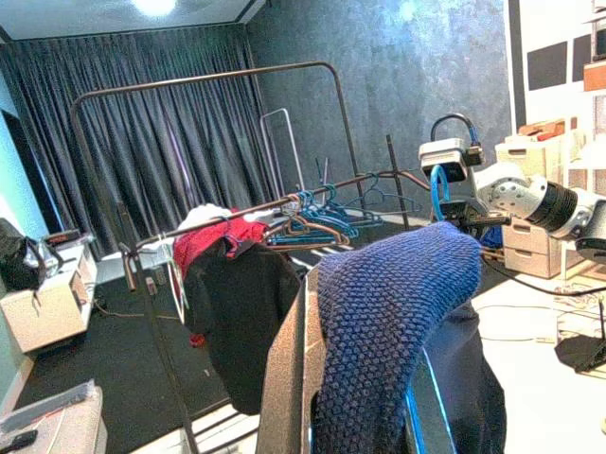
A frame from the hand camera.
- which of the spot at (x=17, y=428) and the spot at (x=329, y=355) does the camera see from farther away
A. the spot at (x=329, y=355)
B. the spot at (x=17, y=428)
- B
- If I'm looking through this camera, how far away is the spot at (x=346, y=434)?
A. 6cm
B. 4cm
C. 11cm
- A
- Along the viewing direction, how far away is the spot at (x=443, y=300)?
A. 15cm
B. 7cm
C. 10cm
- B
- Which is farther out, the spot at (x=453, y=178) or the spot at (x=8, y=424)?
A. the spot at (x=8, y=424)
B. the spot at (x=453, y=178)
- A
